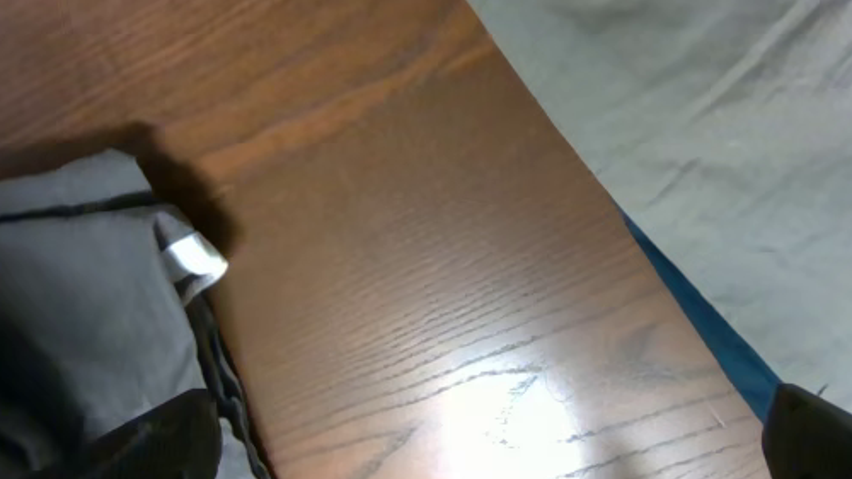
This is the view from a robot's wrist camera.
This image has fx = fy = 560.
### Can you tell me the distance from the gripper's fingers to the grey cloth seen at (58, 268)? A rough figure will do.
36 centimetres.

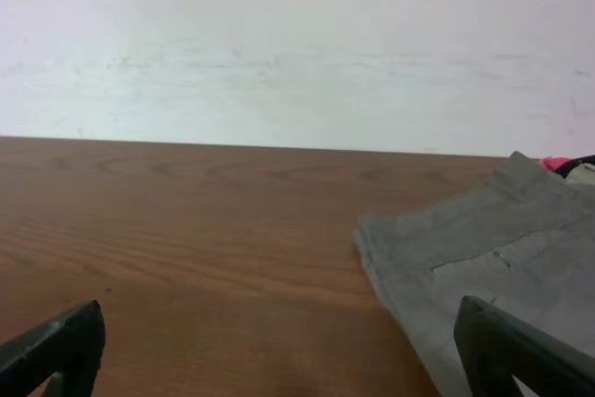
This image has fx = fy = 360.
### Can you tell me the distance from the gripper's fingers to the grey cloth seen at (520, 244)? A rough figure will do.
35 centimetres.

